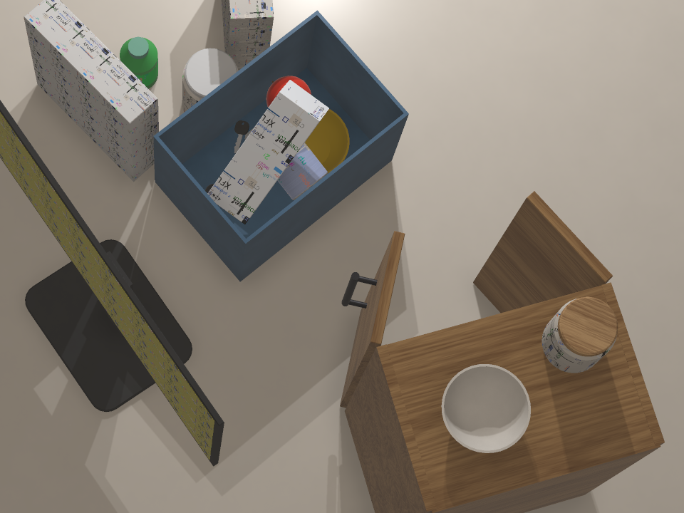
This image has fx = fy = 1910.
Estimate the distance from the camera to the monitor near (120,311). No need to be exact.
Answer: approximately 2.5 metres
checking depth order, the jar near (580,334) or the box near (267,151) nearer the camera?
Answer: the jar
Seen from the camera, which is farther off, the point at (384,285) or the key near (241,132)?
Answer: the key near (241,132)
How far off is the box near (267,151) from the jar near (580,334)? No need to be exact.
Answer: approximately 0.6 metres
